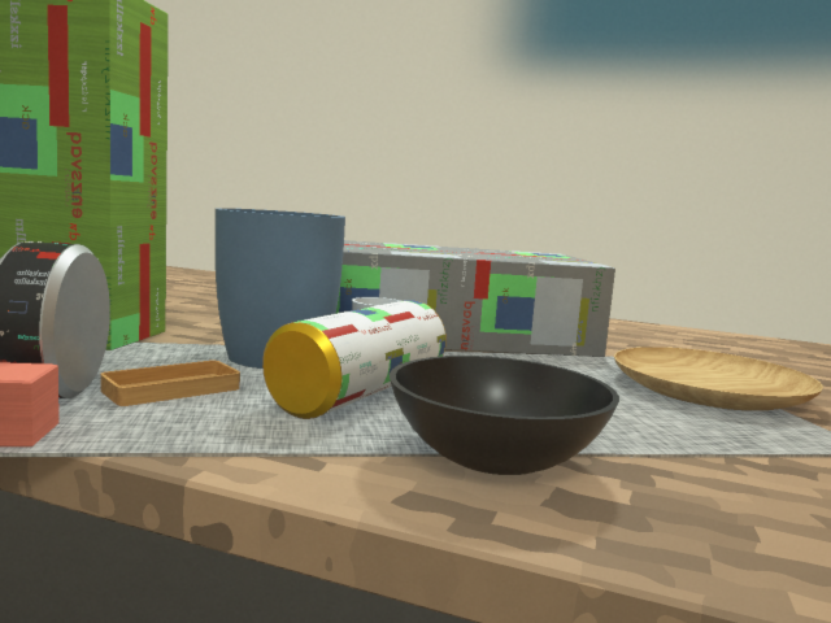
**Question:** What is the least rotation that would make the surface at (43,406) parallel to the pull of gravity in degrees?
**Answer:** 0

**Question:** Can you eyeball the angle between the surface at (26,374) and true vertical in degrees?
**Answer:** 89

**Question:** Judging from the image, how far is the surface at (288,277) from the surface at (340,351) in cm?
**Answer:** 11.0

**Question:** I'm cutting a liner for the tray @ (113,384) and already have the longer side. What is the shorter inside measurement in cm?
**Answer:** 3.3

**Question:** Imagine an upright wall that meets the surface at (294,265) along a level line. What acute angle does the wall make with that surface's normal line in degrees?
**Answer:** 88

